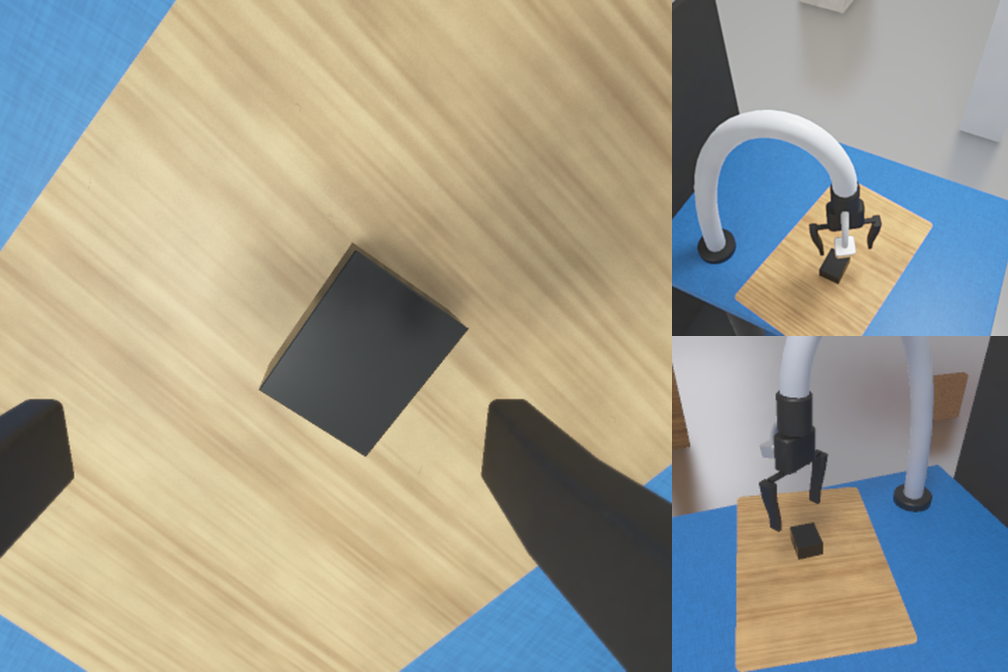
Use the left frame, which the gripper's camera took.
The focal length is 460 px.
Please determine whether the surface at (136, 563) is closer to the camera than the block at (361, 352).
no
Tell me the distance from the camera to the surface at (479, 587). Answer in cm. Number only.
24.1
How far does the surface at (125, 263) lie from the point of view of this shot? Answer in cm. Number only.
19.5
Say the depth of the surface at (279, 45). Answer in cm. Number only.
17.3
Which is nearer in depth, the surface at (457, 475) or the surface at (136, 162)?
surface at (136, 162)
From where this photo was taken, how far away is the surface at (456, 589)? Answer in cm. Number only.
24.1
